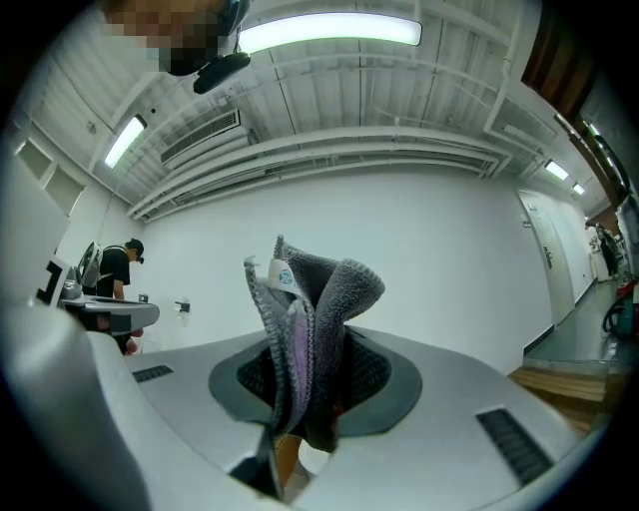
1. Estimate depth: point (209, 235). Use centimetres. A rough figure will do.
Its depth is about 161 cm.
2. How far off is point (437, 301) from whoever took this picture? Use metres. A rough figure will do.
That's 0.98 m.
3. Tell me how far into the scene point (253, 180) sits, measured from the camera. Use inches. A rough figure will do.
I'd say 65 in.
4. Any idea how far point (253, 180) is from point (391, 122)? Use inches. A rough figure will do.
They're about 68 in apart.
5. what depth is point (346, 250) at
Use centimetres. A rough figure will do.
Around 127 cm.
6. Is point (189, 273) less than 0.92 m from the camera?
No
